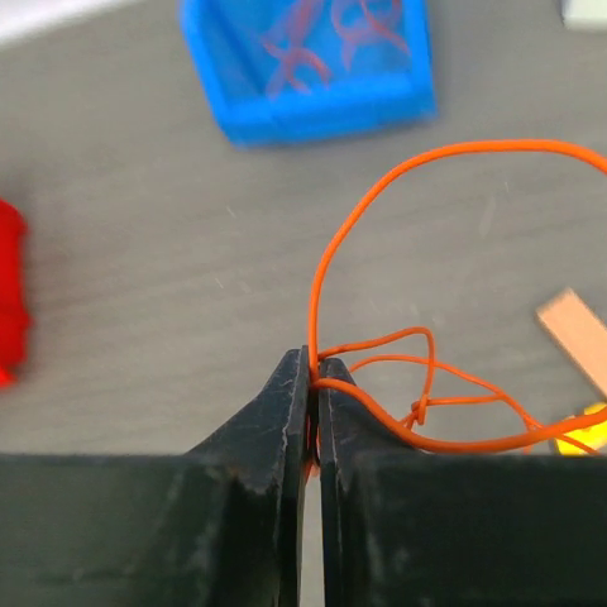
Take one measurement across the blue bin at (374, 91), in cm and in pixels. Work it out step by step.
Actual span ≈ 15.1 cm
Opposite edges: (199, 72), (430, 72)
Span in pixels = 430 − 199 = 231 px
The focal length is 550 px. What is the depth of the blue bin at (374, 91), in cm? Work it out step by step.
Depth = focal length × actual span ÷ span in pixels = 550 × 15.1 ÷ 231 = 36.0 cm
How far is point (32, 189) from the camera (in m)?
0.497
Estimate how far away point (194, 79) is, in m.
0.483
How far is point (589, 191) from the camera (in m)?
0.355
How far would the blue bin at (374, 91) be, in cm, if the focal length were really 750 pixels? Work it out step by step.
Depth = focal length × actual span ÷ span in pixels = 750 × 15.1 ÷ 231 = 49.0 cm
